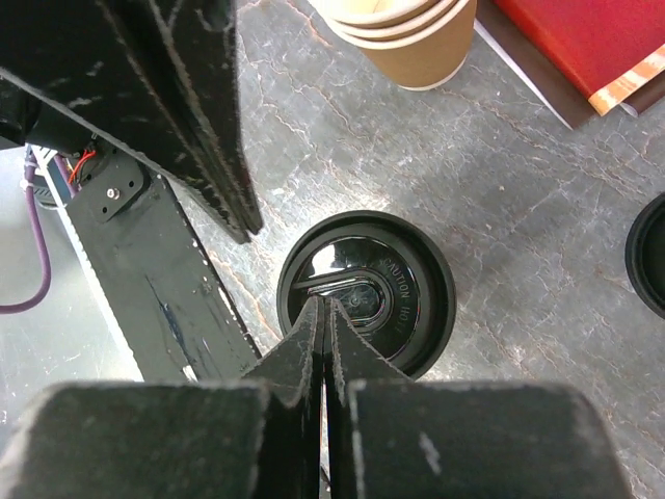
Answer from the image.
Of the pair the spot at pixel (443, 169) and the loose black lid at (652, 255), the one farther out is the spot at pixel (443, 169).
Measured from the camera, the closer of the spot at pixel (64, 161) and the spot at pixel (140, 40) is the spot at pixel (140, 40).
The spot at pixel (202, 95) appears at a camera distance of 3.5 inches.
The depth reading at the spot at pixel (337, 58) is 12.2 inches.
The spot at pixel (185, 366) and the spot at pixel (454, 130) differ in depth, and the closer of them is the spot at pixel (454, 130).
